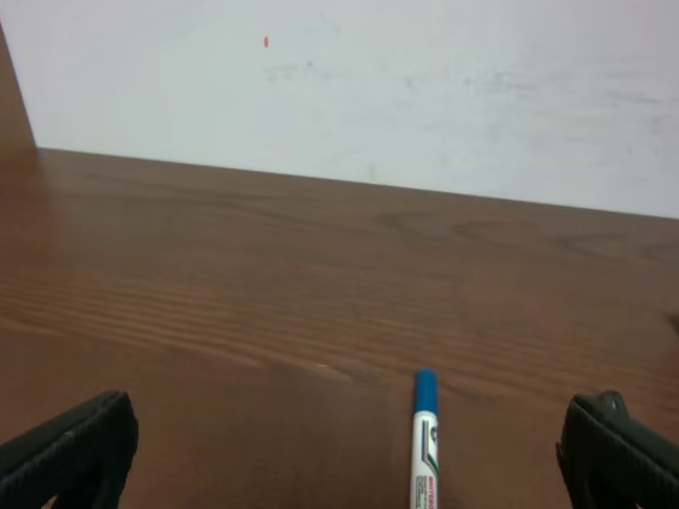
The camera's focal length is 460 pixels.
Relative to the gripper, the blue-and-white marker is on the right.
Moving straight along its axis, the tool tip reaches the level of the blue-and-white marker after 10.4cm.
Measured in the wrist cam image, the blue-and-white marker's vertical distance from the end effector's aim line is 14.2cm down.
